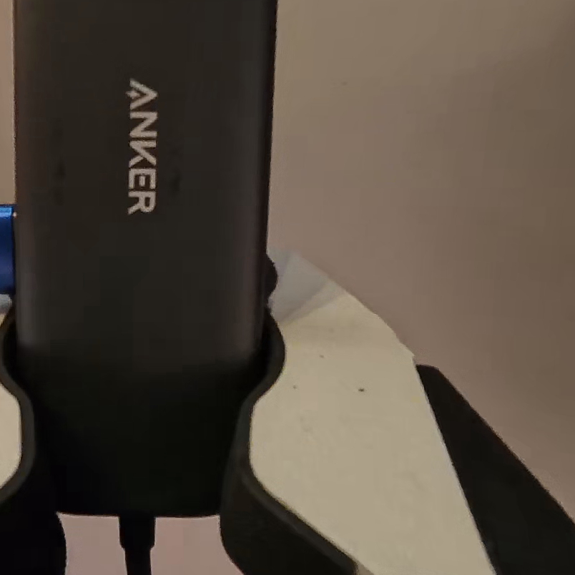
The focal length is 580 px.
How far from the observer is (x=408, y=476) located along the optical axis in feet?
0.26

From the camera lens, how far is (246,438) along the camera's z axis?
7.8 centimetres

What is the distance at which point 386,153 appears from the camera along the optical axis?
29.0cm

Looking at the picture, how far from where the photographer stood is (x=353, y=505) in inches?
2.87

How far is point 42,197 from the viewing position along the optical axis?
0.266 feet

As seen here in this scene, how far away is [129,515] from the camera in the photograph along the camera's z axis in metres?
0.09

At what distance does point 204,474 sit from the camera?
9.3 cm

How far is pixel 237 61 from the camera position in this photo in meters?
0.09

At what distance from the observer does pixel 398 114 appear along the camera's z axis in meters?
0.29
